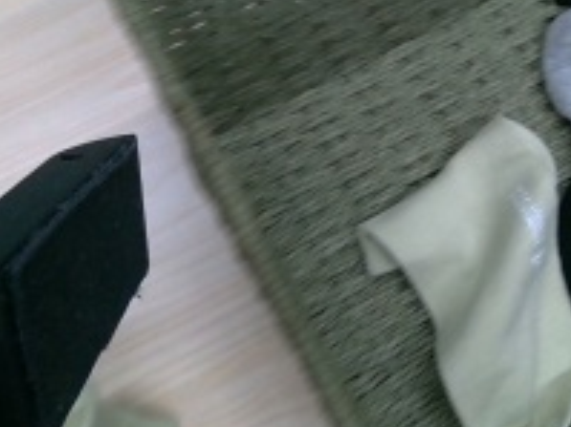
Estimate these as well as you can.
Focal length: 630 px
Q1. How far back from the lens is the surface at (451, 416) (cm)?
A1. 26

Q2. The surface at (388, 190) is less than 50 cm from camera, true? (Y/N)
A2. Y.

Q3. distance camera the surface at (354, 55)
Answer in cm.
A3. 29

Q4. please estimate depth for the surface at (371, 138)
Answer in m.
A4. 0.28

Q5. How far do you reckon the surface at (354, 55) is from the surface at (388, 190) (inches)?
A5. 3

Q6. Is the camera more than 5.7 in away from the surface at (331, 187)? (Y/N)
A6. Y.

